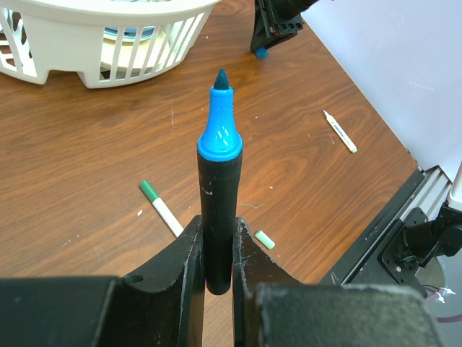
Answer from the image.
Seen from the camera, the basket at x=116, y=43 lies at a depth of 33 cm.
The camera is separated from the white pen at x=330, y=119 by 61 cm.
